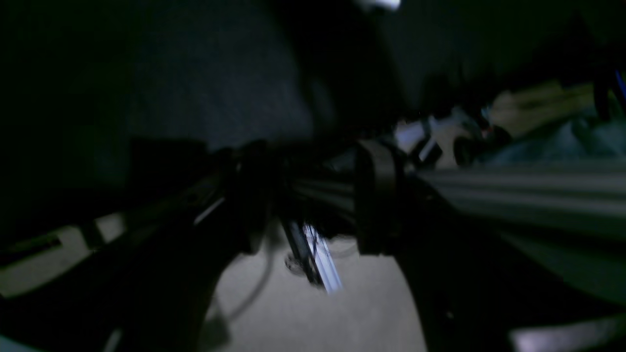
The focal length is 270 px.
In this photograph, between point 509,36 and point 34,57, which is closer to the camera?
point 34,57

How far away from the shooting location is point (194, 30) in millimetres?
176

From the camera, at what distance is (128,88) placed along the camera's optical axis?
0.17 m

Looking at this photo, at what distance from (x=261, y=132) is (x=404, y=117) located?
0.385ft

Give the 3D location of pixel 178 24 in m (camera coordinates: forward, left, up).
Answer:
(0.173, 0.092, 0.102)

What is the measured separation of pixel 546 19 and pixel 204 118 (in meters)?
0.33

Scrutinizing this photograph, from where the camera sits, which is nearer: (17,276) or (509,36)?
(17,276)

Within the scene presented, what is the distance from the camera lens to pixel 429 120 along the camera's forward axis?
8.98 inches

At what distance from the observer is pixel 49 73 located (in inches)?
6.15

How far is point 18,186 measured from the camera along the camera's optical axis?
0.504 ft

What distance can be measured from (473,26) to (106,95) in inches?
11.45

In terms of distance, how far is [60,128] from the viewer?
0.16m

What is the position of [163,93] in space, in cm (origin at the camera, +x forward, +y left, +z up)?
(17.3, 10.1, 5.6)

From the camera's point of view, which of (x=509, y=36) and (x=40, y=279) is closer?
(x=40, y=279)

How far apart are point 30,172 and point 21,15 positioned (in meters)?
0.09

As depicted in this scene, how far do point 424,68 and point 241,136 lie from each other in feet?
0.53

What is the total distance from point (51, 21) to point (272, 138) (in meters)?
0.15

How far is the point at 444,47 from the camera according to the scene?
22.7cm

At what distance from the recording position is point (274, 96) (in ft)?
0.63

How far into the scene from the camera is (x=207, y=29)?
178mm

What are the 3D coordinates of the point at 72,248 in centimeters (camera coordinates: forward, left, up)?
(16.1, 15.2, -4.3)
